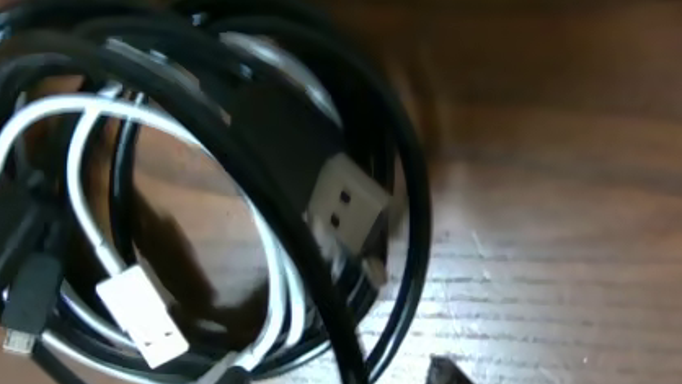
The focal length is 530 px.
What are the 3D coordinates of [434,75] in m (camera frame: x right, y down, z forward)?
(0.020, -0.025, 0.117)

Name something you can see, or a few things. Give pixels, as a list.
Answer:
- white cord (144,319)

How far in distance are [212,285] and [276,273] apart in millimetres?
36

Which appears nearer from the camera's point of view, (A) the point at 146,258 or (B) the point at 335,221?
(B) the point at 335,221

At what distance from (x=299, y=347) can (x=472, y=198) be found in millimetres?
54

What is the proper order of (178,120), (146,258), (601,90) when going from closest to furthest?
1. (178,120)
2. (601,90)
3. (146,258)

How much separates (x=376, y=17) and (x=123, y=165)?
7.3 centimetres

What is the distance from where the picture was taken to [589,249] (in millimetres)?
122

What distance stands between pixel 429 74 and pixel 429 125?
11 millimetres

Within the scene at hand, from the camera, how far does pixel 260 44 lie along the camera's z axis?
10.8cm

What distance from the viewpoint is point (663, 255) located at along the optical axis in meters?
0.119

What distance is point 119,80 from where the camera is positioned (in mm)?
94

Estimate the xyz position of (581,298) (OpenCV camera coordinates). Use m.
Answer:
(0.057, 0.025, 0.126)

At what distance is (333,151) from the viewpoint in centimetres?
9.8

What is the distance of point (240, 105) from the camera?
0.098 m

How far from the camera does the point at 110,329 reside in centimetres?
14.0

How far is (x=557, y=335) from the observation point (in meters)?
0.130

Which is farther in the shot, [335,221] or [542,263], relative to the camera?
[542,263]
